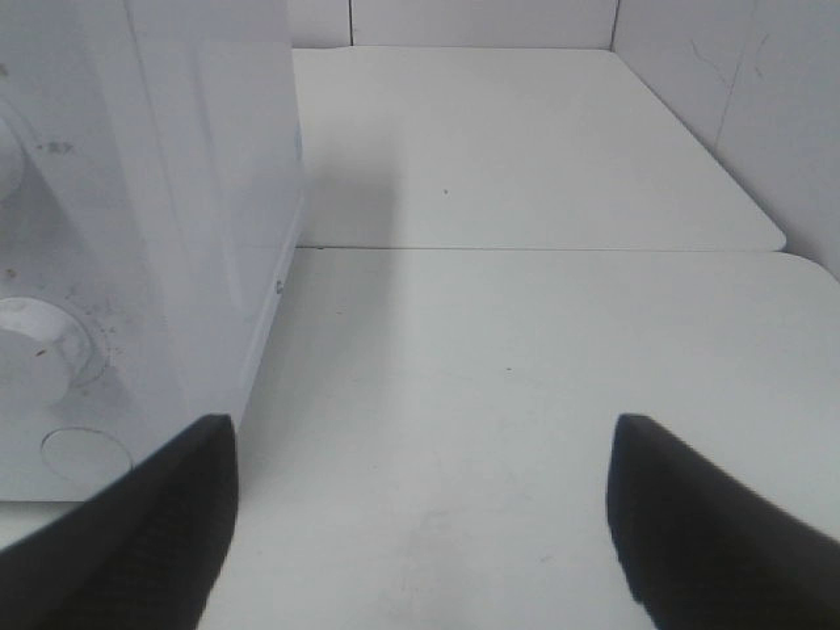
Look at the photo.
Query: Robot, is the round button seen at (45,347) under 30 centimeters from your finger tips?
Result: Yes.
